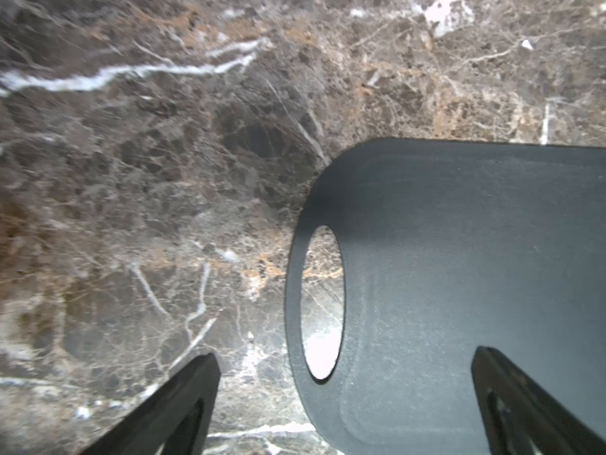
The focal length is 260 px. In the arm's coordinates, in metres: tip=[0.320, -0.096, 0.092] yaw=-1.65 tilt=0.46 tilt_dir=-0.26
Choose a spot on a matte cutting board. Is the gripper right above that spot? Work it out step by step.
Matte cutting board: pixel (537, 251)
Spot straight below the gripper: (327, 297)
Gap right in the picture ≈ 0.151 m
Gap up in the picture ≈ 0.027 m
Picture right, in the arm's axes = (cos(yaw), sin(yaw)) = (cos(-1.65), sin(-1.65)) = (-0.079, -0.997)
Picture up, in the arm's axes = (-sin(yaw), cos(yaw)) = (0.997, -0.079)
Move = gap right * picture right + gap up * picture up = 0.151 * (-0.079, -0.997) + 0.027 * (0.997, -0.079) = (0.015, -0.153) m
New position = tip + move = (0.320, -0.096) + (0.015, -0.153) = (0.335, -0.249) m
Length of the move = sqrt(0.015^2 + (-0.153)^2) = 0.154 m
Lined up (within 0.02 m)? 0.154 >= 0.02, so no
